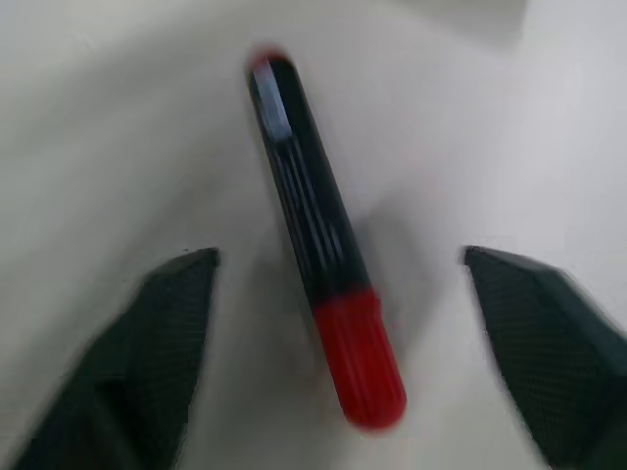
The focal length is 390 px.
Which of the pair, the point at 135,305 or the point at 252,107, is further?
the point at 252,107

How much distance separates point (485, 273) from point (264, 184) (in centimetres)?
7.2

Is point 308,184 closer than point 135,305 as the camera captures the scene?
No

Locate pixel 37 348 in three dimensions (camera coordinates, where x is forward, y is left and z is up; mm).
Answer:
(98, 69, -29)

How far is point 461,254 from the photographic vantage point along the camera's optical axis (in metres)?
0.122

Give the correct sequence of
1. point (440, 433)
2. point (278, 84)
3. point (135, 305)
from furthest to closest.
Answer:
point (278, 84), point (440, 433), point (135, 305)

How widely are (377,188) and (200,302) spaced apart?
0.072 meters

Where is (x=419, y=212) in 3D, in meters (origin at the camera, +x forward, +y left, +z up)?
(0.128, -0.037, 0.007)

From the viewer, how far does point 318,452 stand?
0.095m

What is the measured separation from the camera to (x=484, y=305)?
0.296 feet

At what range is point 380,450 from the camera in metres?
0.096

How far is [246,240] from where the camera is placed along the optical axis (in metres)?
0.118

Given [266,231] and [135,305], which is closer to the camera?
[135,305]

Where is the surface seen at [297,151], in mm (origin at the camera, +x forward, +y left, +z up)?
(119, 3, 26)

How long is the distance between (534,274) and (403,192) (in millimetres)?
62

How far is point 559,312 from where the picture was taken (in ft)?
0.219

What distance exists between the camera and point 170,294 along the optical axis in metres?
0.073

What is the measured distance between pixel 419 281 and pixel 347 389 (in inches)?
1.56

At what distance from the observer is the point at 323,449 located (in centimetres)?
9.5

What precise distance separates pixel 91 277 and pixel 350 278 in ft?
0.238

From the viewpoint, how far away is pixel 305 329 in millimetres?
109

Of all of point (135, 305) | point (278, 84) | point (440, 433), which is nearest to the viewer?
point (135, 305)

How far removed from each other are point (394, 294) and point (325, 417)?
0.040m
